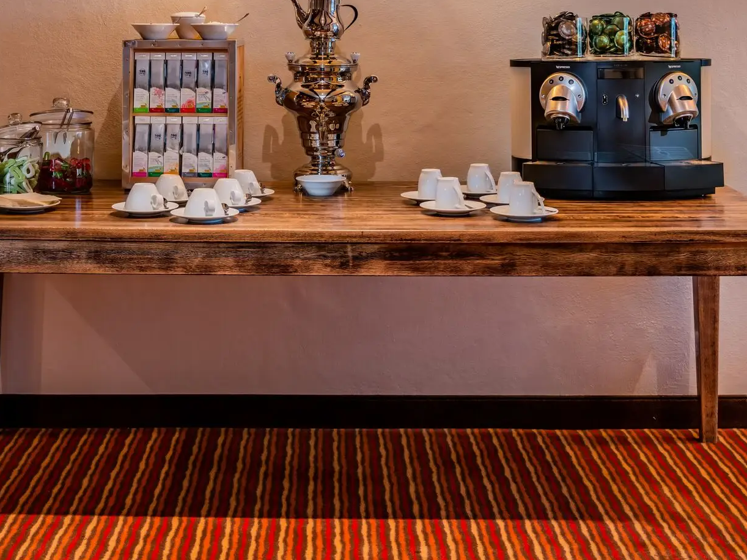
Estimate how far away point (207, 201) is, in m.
2.02
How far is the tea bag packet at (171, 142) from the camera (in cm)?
241.6
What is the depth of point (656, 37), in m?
2.34
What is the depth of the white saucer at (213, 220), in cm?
202.0
